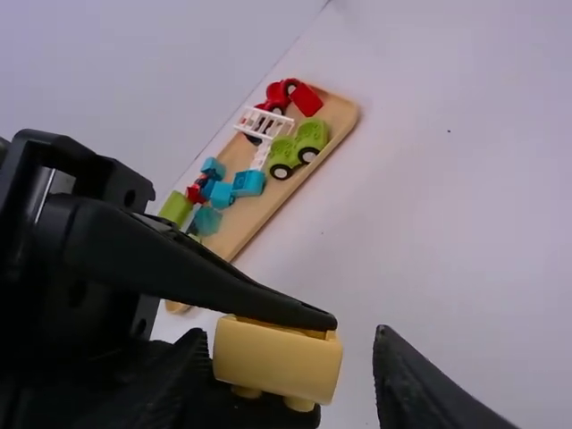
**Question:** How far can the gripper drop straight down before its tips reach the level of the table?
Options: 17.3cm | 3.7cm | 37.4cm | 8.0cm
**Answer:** 17.3cm

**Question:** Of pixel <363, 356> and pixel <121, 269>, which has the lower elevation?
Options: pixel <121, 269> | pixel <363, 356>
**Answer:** pixel <363, 356>

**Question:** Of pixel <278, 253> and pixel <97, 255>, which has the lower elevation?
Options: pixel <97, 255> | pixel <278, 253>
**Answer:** pixel <278, 253>

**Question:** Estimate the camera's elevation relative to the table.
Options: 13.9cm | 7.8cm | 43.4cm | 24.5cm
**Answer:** 24.5cm

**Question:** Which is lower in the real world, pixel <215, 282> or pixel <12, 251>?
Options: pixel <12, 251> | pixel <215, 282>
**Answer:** pixel <215, 282>

